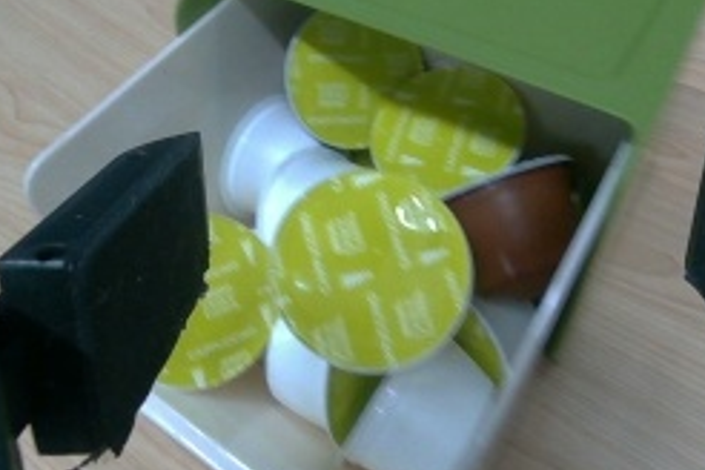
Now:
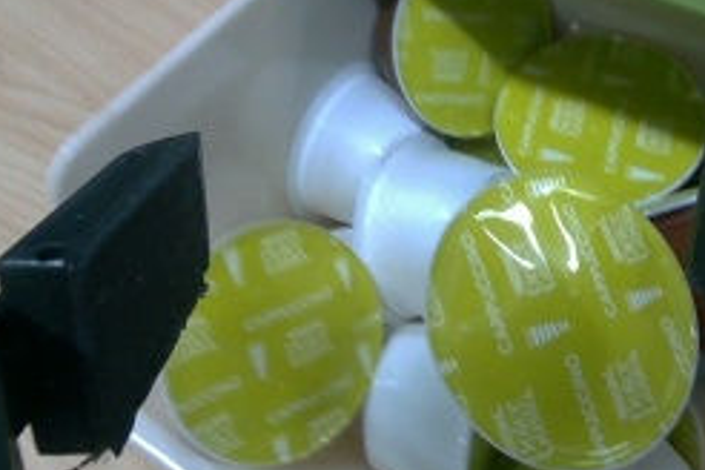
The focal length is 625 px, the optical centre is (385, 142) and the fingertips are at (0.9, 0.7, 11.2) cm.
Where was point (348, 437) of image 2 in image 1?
[252, 372]
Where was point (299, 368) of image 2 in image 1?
[212, 320]
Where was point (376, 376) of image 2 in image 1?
[275, 329]
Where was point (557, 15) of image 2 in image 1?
[424, 51]
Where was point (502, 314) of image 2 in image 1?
[323, 266]
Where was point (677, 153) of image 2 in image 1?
[498, 155]
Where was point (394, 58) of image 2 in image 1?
[287, 91]
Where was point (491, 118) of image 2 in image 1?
[369, 134]
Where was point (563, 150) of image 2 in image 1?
[417, 156]
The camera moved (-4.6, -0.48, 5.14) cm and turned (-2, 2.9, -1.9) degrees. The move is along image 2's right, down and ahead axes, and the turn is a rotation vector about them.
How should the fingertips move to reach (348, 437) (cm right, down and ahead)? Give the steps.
Same point in image 1: (252, 372)
Lens distortion: small
Without the rotation = (252, 372) rotated by (2, -2.9, 1.9) degrees = (213, 345)
Parallax in x = 213 − 348 = -135 px
Pixels from centre = 213 − 385 = -172 px
Depth = (focal length × move right − pixels from centre × move ahead) ÷ parallax = (625 × (-4.6) − (-172) × 5.14) ÷ (-135) = (-2875 − (-884.08)) ÷ (-135) = -1990.92 ÷ (-135) = 14.7 cm
Right of the camera = (x − centre x) × depth ÷ focal length = (348 − 385) × 14.7 ÷ 625 = -0.9 cm
Down from the camera = (y − centre y) × depth ÷ focal length = (437 − 142) × 14.7 ÷ 625 = 6.9 cm
From the fingertips = (right, down, depth) − fingertips = (-0.9, 6.9, 14.7) − (0.9, 0.7, 11.2) = (-1.8, 6.2, 3.5) cm
Would closing now pinch that exact spot? no
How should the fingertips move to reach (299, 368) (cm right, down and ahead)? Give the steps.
Same point in image 1: (212, 320)
Lens distortion: small
Without the rotation = (212, 320) rotated by (2, -2.9, 1.9) degrees = (174, 293)
Parallax in x = 174 − 299 = -125 px
Pixels from centre = 174 − 385 = -211 px
Depth = (focal length × move right − pixels from centre × move ahead) ÷ parallax = (625 × (-4.6) − (-211) × 5.14) ÷ (-125) = (-2875 − (-1084.54)) ÷ (-125) = -1790.46 ÷ (-125) = 14.3 cm
Right of the camera = (x − centre x) × depth ÷ focal length = (299 − 385) × 14.3 ÷ 625 = -2.0 cm
Down from the camera = (y − centre y) × depth ÷ focal length = (368 − 142) × 14.3 ÷ 625 = 5.2 cm
From the fingertips = (right, down, depth) − fingertips = (-2.0, 5.2, 14.3) − (0.9, 0.7, 11.2) = (-2.9, 4.5, 3.1) cm
Would closing now pinch that exact spot? no
